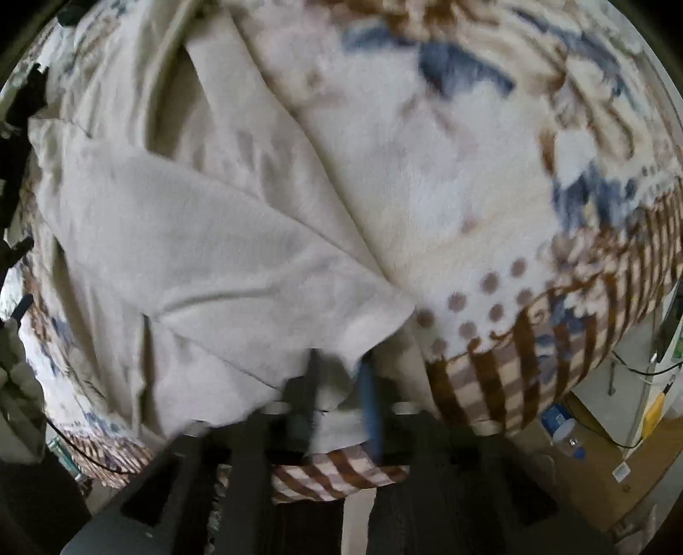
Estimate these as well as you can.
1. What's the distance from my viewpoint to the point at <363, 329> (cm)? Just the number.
13.0
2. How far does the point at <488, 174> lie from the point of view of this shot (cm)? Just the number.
12.8
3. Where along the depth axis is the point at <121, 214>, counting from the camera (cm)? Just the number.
11.5
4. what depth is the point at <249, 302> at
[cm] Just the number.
13.2
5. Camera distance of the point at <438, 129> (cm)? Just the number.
12.4
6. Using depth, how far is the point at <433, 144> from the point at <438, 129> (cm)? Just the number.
1.0
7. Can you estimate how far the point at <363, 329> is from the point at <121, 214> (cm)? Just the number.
15.9
